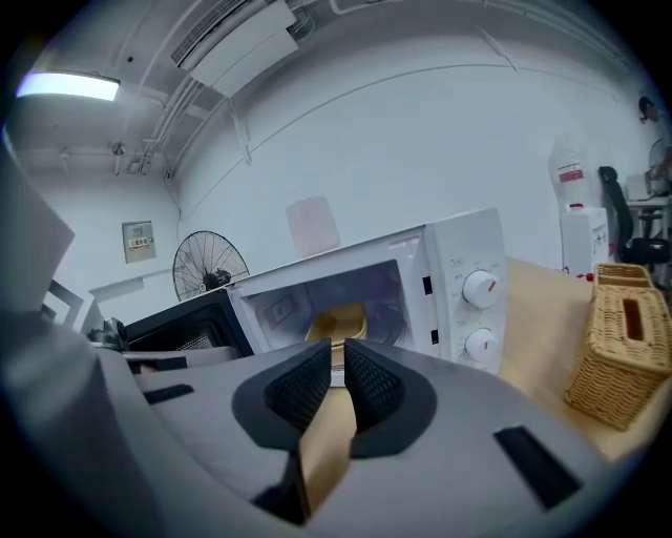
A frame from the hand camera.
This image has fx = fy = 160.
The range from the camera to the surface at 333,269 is 8.6 in.
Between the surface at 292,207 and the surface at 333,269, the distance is 5.8 in.
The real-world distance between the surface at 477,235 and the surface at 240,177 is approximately 76.1 in.
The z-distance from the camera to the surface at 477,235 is 5.4 in.
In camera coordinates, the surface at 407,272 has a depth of 7.7 in.
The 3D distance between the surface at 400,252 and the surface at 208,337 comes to 13.5 in.
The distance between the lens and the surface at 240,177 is 54.7 in.
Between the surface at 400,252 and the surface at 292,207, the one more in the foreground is the surface at 400,252.
